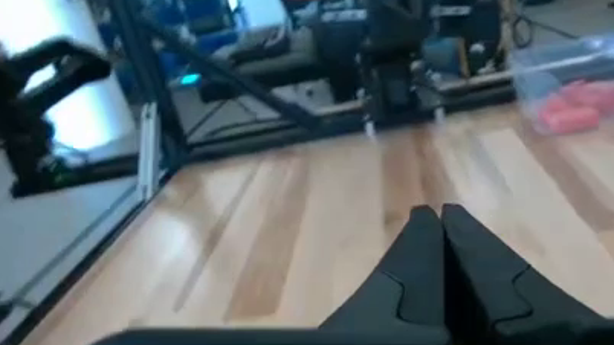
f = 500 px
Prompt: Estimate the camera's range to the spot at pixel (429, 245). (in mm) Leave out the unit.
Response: 84

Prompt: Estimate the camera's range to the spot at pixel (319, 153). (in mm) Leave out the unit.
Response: 722

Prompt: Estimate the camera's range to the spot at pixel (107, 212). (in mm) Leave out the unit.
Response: 718

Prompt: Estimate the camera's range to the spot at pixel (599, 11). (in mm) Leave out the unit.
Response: 4266

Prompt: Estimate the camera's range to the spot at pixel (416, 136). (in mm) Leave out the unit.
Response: 686

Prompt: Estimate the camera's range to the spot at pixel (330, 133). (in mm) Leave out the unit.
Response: 774

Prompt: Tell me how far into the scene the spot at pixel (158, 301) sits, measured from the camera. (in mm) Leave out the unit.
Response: 479

